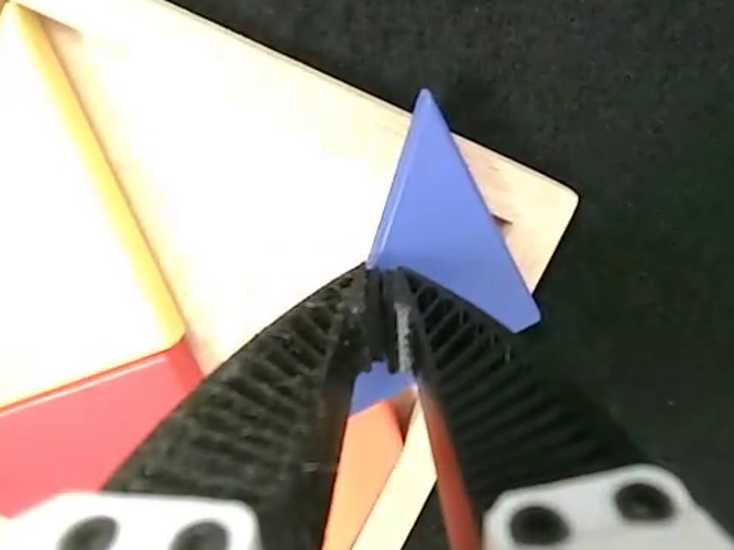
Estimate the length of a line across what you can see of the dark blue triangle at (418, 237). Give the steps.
True size ≈ 2.5 cm
Edges: (368, 262), (483, 205)
Size in the image = √((483 − 368)² + (262 − 205)²) = 128 px
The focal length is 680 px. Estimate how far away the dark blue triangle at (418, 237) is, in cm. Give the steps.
Distance from the camera = focal length × true size / size in the image = 680 × 2.5 / 128 = 13.3 cm
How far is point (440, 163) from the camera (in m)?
0.125
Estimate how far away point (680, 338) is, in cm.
14.8
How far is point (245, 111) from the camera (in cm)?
13.2
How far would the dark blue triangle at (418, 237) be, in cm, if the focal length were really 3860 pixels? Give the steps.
Distance from the camera = focal length × true size / size in the image = 3860 × 2.5 / 128 = 75.4 cm
